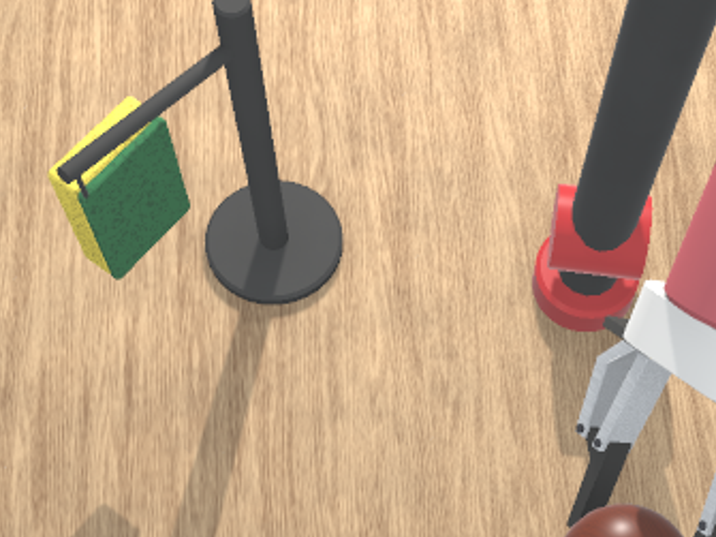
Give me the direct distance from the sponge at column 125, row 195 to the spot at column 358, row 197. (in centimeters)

30.5 cm or so.

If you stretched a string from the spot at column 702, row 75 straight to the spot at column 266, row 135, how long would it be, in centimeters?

The distance is about 44.3 cm.

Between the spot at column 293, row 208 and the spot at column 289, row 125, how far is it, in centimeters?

Straight line: 9.0 cm.

